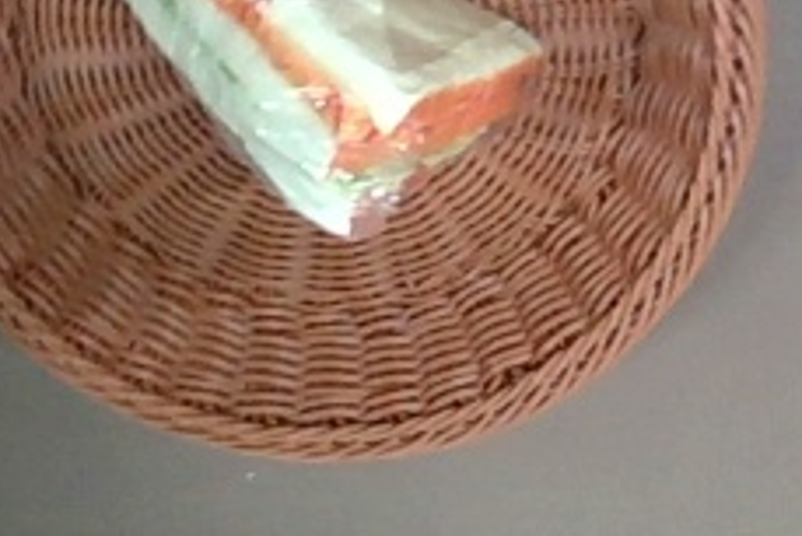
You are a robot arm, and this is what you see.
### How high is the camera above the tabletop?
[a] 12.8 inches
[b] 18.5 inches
b

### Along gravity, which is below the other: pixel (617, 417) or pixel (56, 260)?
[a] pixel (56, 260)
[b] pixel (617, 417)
b

